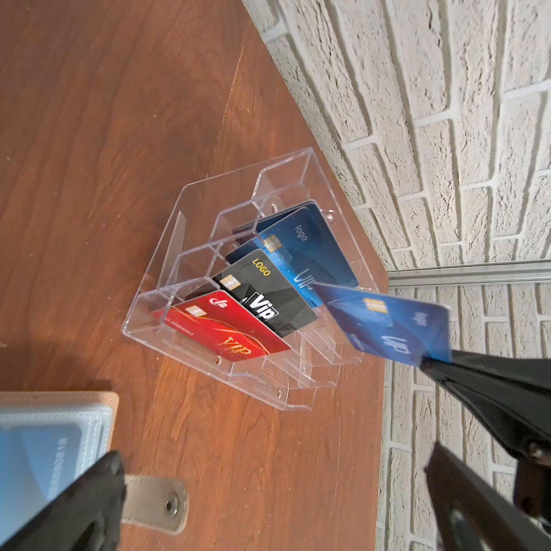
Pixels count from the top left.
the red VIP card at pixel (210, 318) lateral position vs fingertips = Left by 0.042 m.
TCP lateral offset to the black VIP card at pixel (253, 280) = Left by 0.015 m.
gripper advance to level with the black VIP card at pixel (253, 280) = 0.103 m.
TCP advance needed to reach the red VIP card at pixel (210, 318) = 0.099 m.
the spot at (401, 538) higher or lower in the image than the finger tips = Lower.
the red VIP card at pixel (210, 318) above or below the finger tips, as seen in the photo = Above.
